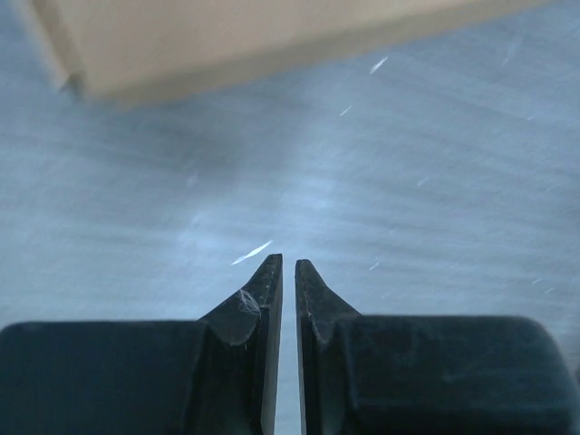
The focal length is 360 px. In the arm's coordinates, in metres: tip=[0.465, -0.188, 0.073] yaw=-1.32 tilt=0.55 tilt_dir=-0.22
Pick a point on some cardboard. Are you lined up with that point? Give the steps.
Cardboard: pixel (130, 52)
Where the gripper would land: (259, 212)
Gap right in the image ~ -0.056 m
Gap up in the image ~ 0.081 m
Image right, in the arm's axes = (cos(yaw), sin(yaw)) = (cos(-1.32), sin(-1.32)) = (0.248, -0.969)
Image up, in the arm's axes = (-sin(yaw), cos(yaw)) = (0.969, 0.248)
Move = gap right * image right + gap up * image up = -0.056 * (0.248, -0.969) + 0.081 * (0.969, 0.248) = (0.065, 0.074) m
Target = tip + move = (0.465, -0.188) + (0.065, 0.074) = (0.530, -0.114) m
Length of the move = sqrt(0.065**2 + 0.074**2) = 0.098 m
Lined up (within 0.02 m)? 0.098 >= 0.02, so no
